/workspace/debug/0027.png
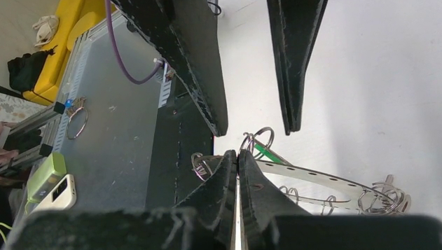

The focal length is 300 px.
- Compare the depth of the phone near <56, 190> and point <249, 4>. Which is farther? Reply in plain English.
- The phone near <56, 190> is deeper.
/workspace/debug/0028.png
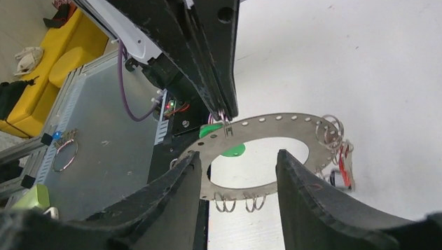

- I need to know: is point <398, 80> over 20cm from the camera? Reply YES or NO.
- YES
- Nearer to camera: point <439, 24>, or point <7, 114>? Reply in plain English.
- point <439, 24>
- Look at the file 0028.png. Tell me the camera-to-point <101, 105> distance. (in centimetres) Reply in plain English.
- It's 81.7cm away.
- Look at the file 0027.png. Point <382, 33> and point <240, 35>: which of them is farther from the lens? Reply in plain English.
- Point <240, 35> is farther.
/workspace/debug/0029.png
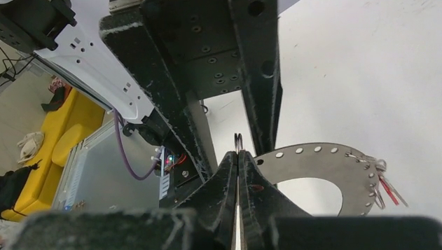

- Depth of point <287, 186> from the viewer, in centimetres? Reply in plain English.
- Around 46.5cm.
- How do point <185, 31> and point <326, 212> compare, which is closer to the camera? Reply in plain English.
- Going with point <185, 31>.
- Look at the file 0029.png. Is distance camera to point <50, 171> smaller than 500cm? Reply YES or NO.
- YES
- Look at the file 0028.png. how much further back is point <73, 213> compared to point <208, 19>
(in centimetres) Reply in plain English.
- 49.1cm.
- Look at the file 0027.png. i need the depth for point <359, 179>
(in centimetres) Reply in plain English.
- That's 31.4cm.
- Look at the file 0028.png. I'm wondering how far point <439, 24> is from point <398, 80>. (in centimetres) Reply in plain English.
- About 11.6cm apart.
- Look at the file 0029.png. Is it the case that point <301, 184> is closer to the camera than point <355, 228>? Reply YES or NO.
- NO
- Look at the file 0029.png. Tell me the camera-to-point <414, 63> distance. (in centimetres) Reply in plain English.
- It's about 44.2cm away.
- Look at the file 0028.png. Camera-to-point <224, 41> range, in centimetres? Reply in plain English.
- Close to 14.8cm.
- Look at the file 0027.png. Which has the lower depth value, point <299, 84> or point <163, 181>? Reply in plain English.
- Point <299, 84> is closest.
